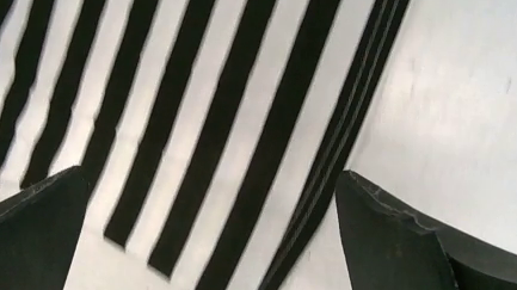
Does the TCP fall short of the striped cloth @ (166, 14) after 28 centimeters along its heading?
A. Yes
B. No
B.
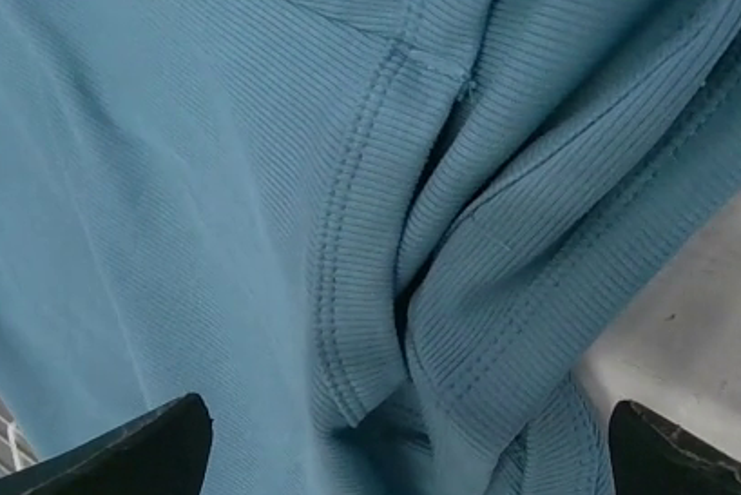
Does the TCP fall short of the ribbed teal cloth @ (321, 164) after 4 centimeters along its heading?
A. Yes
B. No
A.
